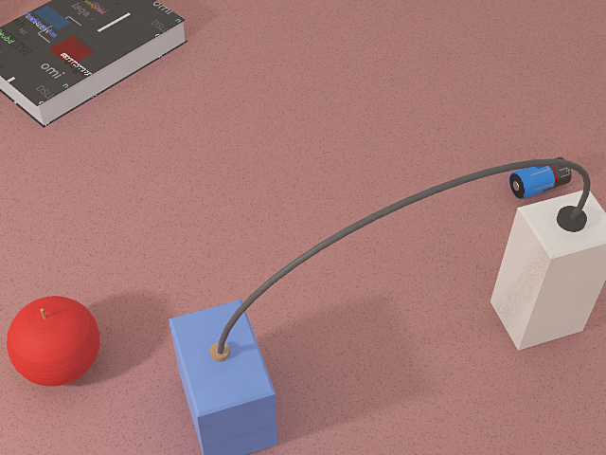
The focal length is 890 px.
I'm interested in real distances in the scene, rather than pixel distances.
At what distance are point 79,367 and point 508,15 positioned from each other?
0.617 metres

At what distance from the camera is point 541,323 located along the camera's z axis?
69.6 centimetres

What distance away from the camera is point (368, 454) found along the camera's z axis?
2.174 ft

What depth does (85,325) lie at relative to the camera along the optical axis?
2.203 ft

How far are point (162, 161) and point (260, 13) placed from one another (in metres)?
0.244

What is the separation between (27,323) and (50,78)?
1.032 ft

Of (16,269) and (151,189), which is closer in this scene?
(16,269)

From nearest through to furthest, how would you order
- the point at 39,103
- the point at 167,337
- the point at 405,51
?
the point at 167,337 < the point at 39,103 < the point at 405,51

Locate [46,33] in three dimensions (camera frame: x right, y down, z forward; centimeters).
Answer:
(-26.5, -20.1, 92.6)

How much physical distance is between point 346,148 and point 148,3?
28.1cm

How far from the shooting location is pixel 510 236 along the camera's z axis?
67.9 cm

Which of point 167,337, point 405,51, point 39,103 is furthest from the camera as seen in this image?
point 405,51

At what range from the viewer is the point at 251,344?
0.629 metres

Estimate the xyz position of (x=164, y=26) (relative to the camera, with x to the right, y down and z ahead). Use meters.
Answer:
(-0.145, -0.210, 0.935)

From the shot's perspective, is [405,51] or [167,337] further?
[405,51]

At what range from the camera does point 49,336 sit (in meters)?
0.655

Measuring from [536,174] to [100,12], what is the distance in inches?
19.01

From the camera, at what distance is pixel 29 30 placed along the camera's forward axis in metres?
0.929

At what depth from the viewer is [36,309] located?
66.8 centimetres

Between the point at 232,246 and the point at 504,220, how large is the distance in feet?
0.806

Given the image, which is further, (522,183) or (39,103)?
(39,103)

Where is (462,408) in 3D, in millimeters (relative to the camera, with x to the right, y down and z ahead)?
(123, 139, 687)

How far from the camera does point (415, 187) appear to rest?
2.731 feet
